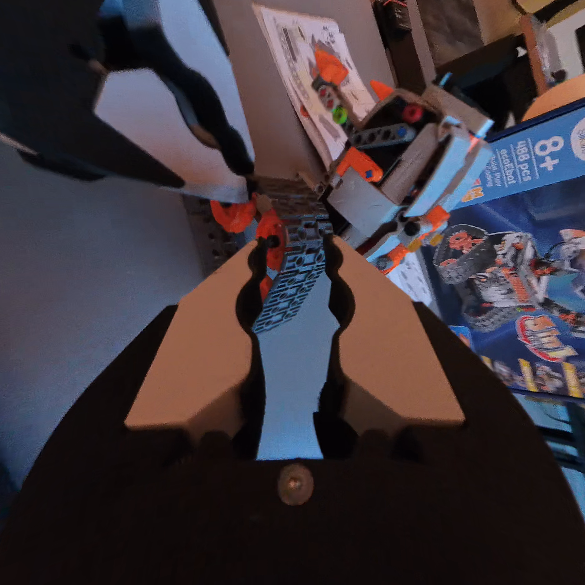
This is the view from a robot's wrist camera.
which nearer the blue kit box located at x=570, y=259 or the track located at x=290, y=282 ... The track.
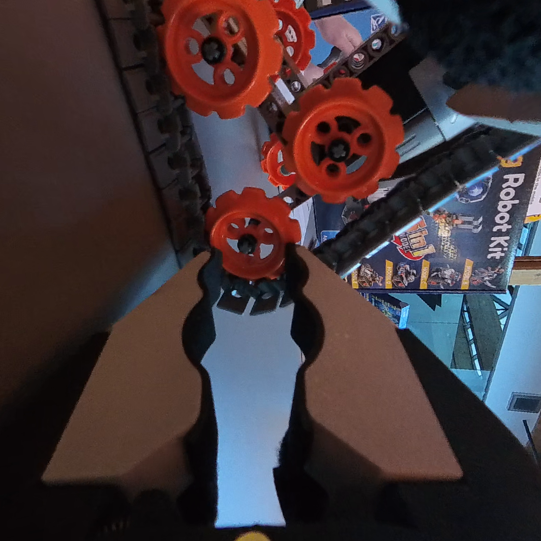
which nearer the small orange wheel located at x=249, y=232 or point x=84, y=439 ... Point x=84, y=439.
